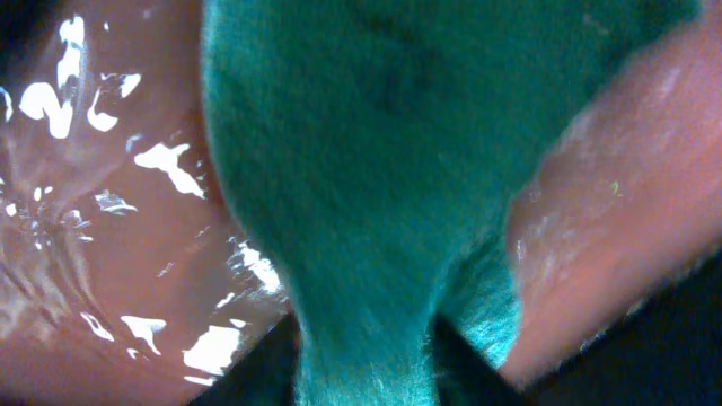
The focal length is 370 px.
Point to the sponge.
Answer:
(372,169)

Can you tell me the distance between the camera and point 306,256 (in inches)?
3.50

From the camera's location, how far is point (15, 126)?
76 millimetres

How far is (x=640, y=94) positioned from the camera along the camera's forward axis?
0.088m

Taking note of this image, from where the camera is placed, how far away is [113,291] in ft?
0.325

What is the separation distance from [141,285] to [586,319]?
0.144 metres

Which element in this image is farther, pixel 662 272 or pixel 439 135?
pixel 662 272

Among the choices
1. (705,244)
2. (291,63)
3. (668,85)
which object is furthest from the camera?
(705,244)

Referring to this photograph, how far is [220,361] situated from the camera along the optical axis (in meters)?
0.117

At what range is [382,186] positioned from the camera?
83 mm

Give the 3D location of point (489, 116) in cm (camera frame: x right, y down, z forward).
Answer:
(2.7, -1.9, 8.0)

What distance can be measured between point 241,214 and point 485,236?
0.061 meters

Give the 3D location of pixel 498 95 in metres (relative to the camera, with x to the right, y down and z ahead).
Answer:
(0.029, -0.023, 0.078)

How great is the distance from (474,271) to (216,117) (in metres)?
0.074

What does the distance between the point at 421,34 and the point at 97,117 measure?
2.74 inches

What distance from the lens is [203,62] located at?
69mm

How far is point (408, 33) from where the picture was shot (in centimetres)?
6.9

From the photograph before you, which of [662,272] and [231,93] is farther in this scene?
[662,272]
